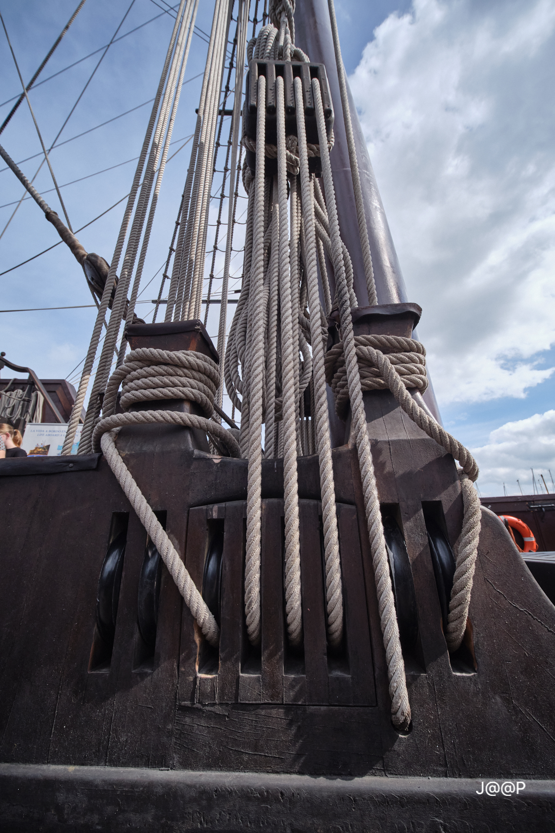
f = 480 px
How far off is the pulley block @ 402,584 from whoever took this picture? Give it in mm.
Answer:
1053 mm
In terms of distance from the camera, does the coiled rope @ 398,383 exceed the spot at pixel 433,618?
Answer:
Yes
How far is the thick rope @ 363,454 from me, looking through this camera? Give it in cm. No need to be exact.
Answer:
113 cm
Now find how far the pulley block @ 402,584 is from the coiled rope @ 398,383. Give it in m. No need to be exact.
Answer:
0.48 m
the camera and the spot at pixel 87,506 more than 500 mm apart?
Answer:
Yes
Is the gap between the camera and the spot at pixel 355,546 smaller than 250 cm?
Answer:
Yes
